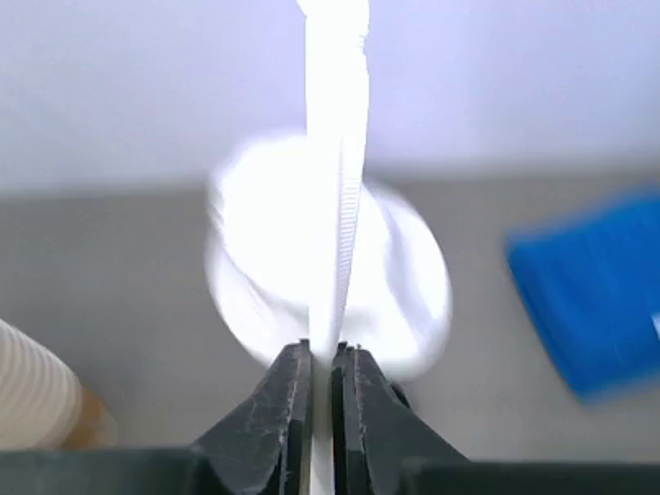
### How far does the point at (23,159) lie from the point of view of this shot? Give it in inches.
29.5 in

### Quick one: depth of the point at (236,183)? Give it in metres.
0.522 m

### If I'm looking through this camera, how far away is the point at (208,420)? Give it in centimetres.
55.9 cm

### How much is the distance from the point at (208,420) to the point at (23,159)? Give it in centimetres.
40.3 cm

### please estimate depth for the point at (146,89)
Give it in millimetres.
652 mm

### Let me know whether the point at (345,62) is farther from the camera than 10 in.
no

